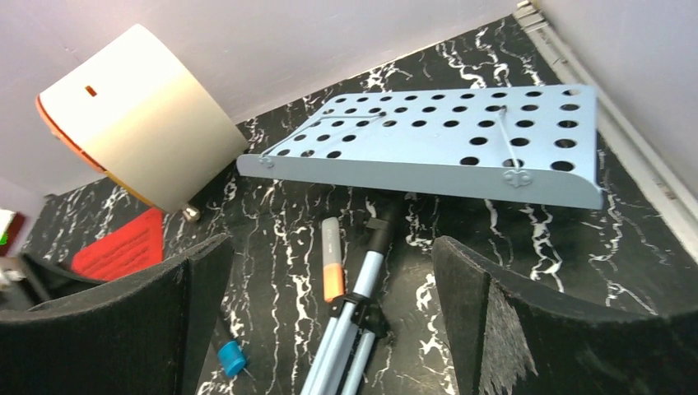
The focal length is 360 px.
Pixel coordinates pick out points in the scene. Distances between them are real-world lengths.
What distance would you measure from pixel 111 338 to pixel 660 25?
1.611 feet

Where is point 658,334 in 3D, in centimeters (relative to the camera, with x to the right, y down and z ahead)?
(3.9, 1.7, 4.4)

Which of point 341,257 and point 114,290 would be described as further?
point 341,257

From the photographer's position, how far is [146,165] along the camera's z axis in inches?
18.84

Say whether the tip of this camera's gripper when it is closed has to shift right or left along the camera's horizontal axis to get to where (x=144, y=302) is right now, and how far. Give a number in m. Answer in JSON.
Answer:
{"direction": "left", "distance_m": 0.042}

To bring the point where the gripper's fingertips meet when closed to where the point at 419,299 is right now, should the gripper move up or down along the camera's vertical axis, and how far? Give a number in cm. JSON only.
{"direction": "down", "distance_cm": 9.0}

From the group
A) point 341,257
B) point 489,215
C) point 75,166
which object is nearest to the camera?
point 489,215

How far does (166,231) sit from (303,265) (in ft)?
0.985

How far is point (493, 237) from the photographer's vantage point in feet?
1.304

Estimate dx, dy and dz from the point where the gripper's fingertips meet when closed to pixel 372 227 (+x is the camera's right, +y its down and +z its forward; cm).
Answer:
(3.4, 1.3, 26.7)

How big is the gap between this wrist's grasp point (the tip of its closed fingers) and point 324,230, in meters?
0.330

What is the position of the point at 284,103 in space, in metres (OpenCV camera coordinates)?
(-0.129, -0.194, 0.707)

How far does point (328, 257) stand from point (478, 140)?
228 mm

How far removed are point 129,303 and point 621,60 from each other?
1.788 feet

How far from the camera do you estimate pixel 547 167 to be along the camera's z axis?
1.088 ft

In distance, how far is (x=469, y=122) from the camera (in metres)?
0.443

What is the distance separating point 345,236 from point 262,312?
144mm

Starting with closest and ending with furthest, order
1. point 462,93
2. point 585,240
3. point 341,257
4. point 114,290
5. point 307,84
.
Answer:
point 114,290
point 585,240
point 341,257
point 462,93
point 307,84

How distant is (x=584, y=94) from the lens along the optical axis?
42.9cm

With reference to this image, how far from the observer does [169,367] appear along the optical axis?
0.098 m

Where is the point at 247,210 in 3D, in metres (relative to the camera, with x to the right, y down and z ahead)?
(-0.165, 0.015, 0.575)

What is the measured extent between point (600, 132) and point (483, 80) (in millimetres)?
182

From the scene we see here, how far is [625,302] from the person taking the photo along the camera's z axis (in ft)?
1.043

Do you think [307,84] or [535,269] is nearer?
[535,269]

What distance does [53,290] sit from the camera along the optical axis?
0.292 meters

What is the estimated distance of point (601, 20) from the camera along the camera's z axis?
442 mm

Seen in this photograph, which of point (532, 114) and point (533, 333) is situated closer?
point (533, 333)
